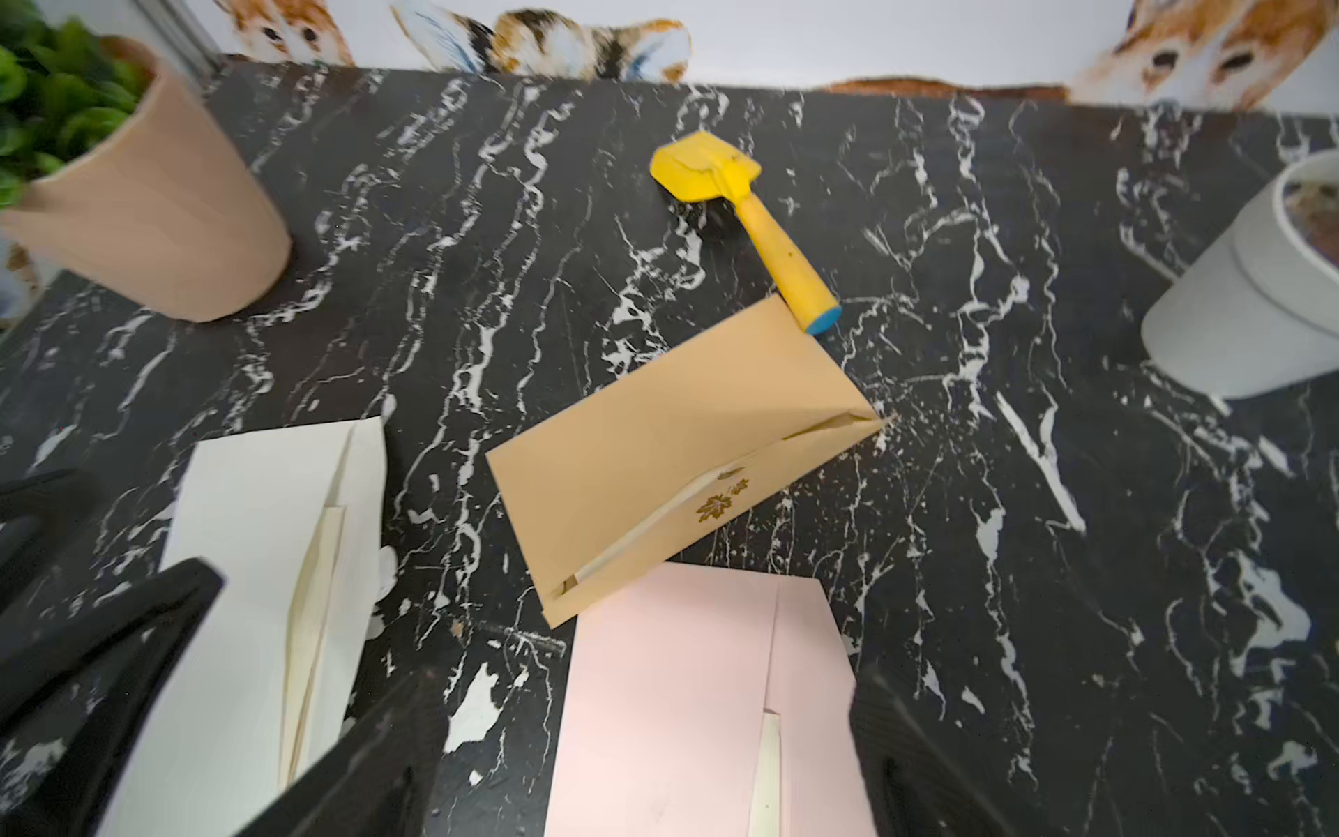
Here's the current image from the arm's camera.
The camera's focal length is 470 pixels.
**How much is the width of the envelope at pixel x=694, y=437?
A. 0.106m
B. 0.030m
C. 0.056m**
A

